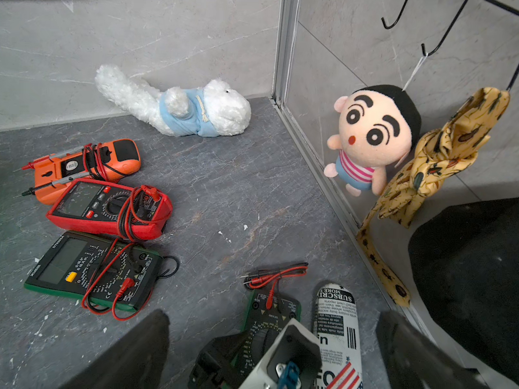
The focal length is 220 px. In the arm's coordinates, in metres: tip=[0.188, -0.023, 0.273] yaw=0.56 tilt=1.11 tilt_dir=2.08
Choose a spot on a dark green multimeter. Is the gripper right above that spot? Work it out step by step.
Dark green multimeter: pixel (60, 276)
Going straight down, the gripper lands at: (258, 354)
Gap right in the picture ~ -0.286 m
Gap up in the picture ~ 0.079 m
Picture right, in the arm's axes = (cos(yaw), sin(yaw)) = (cos(0.56), sin(0.56)) = (0.847, 0.531)
Picture up, in the arm's axes = (-sin(yaw), cos(yaw)) = (-0.531, 0.847)
Move = gap right * picture right + gap up * picture up = -0.286 * (0.847, 0.531) + 0.079 * (-0.531, 0.847) = (-0.284, -0.085) m
New position = tip + move = (0.188, -0.023) + (-0.284, -0.085) = (-0.096, -0.108) m
Distance to move = sqrt((-0.284)**2 + (-0.085)**2) = 0.296 m
Lined up (within 0.02 m)? 0.296 >= 0.02, so no
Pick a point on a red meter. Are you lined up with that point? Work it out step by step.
Red meter: pixel (97, 207)
Going straight down, the gripper lands at: (258, 354)
Gap right in the picture ~ -0.271 m
Gap up in the picture ~ 0.176 m
Picture right, in the arm's axes = (cos(yaw), sin(yaw)) = (cos(0.56), sin(0.56)) = (0.847, 0.531)
Picture up, in the arm's axes = (-sin(yaw), cos(yaw)) = (-0.531, 0.847)
Move = gap right * picture right + gap up * picture up = -0.271 * (0.847, 0.531) + 0.176 * (-0.531, 0.847) = (-0.323, 0.005) m
New position = tip + move = (0.188, -0.023) + (-0.323, 0.005) = (-0.135, -0.018) m
Distance to move = sqrt((-0.323)**2 + 0.005**2) = 0.323 m
Lined up (within 0.02 m)? 0.323 >= 0.02, so no
